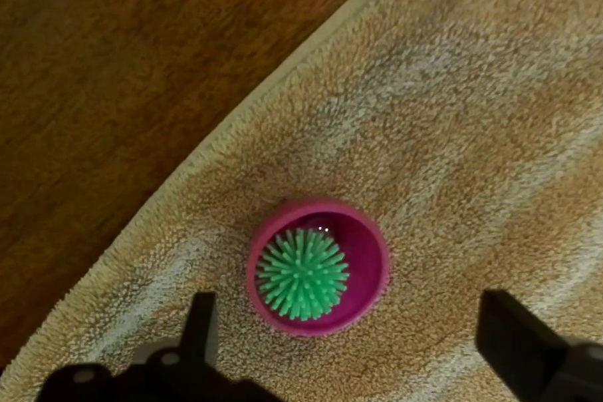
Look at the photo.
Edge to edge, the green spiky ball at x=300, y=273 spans 3.7 cm.
